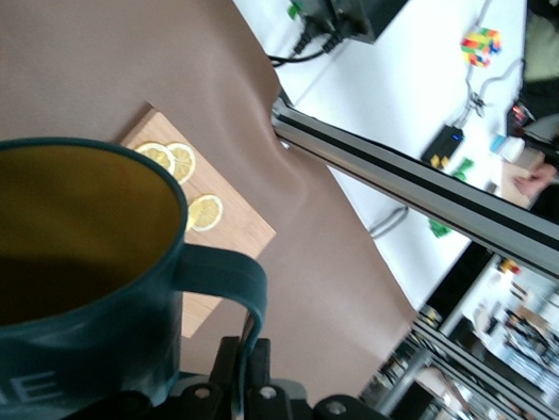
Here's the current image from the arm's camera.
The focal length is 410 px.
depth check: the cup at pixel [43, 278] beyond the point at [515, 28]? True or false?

False.

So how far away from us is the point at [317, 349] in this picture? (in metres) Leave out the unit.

1.105

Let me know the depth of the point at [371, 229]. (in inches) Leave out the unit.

40.0

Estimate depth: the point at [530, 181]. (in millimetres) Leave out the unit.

1443

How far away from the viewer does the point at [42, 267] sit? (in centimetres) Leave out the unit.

14.8

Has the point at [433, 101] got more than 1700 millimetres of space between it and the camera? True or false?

False.

